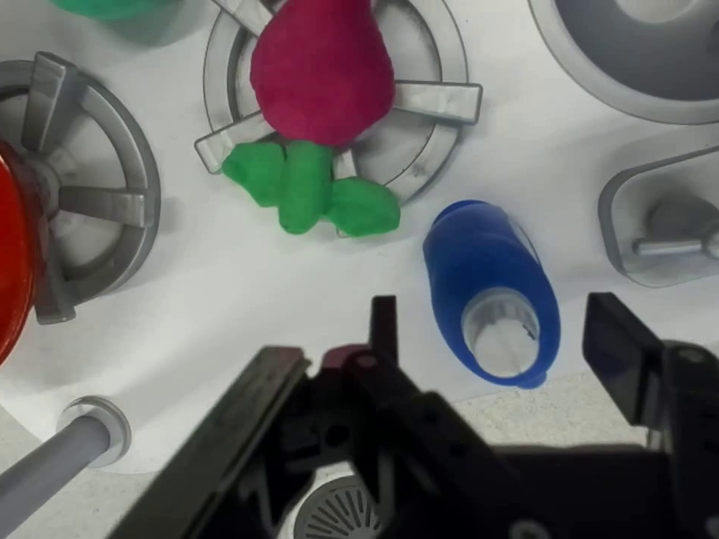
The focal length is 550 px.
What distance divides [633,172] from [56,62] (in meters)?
0.276

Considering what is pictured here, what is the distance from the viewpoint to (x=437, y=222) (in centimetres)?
25.9

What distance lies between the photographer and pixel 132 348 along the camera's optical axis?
1.072 feet

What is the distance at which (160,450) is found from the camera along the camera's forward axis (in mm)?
339

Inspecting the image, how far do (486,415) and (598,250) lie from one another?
50.6 centimetres

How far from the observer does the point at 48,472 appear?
0.963ft

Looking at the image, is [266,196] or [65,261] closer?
[266,196]

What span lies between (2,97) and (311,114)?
18.5cm

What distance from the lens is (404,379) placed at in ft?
0.372

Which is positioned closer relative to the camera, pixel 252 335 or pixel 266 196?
pixel 266 196

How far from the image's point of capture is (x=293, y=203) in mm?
249

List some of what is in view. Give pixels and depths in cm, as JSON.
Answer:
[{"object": "bottle", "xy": [479, 251], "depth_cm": 19.1}]

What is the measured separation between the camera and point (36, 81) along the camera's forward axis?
0.278m

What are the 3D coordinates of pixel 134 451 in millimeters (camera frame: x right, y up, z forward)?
(-135, -110, 342)

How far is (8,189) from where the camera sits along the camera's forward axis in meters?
0.235

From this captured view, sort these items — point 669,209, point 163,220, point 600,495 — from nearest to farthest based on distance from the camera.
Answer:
point 600,495 → point 669,209 → point 163,220

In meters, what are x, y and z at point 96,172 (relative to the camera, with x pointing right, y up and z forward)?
(-0.138, 0.051, 0.301)

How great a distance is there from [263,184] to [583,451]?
7.76 inches
